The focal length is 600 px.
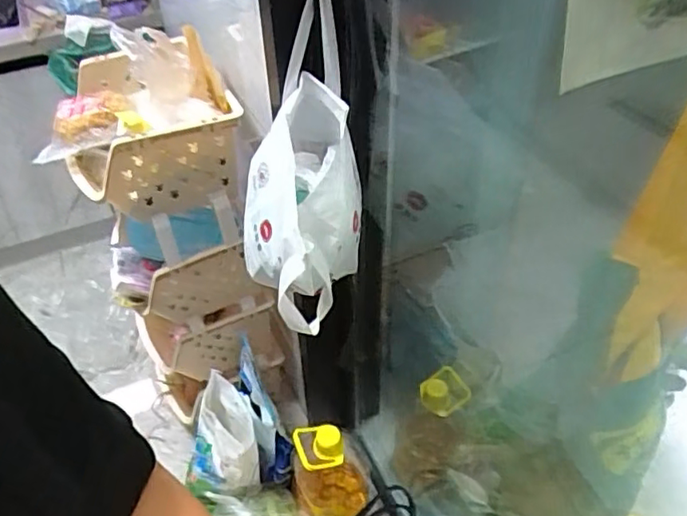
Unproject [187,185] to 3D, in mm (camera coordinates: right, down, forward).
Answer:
(-284, -131, 1073)

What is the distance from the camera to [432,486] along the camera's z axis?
133.9cm

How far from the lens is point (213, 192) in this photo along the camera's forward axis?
1.103 metres

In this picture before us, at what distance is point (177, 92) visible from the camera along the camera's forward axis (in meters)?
1.029

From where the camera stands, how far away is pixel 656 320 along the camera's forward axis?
60.9cm

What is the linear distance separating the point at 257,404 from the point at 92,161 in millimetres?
608

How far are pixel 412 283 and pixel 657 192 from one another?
38.32 inches

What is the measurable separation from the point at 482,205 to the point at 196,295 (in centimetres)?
63.9

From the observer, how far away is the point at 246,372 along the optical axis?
134.1 cm

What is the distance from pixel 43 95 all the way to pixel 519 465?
5.030 feet

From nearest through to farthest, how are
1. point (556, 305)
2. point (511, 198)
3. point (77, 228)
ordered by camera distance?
point (511, 198) < point (556, 305) < point (77, 228)

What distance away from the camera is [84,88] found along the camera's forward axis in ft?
3.702

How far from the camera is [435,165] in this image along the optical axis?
36.08 inches

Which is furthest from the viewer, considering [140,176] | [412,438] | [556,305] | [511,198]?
[556,305]

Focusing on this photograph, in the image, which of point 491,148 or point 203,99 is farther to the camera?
point 203,99

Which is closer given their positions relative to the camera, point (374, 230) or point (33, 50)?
point (374, 230)

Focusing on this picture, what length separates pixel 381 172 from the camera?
93.1 centimetres

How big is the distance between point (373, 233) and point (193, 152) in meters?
0.337

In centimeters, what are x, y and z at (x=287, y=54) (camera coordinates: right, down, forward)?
(-8.2, -29.8, 86.7)

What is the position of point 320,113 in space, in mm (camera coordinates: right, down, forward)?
(-34, -207, 856)

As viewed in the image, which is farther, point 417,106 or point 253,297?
point 253,297

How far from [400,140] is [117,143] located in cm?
45.3

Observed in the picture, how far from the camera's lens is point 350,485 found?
1.410 meters
